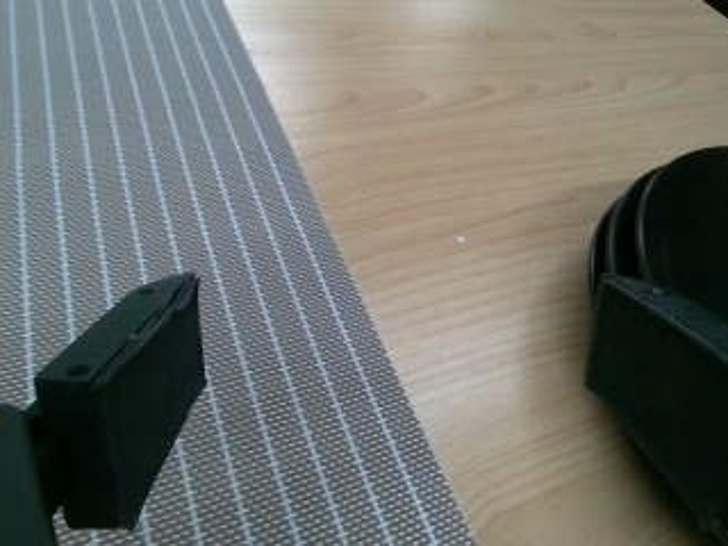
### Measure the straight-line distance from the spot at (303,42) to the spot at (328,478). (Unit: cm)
That's roughly 25.0 cm.

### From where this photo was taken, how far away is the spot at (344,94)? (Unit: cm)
That's 27.3 cm.

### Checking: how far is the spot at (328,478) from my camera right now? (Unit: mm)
Close to 153 mm.

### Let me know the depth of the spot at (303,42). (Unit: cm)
29.6 cm.

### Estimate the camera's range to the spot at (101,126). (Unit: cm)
Looks like 21.8 cm.

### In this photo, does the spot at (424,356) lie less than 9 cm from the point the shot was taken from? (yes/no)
No

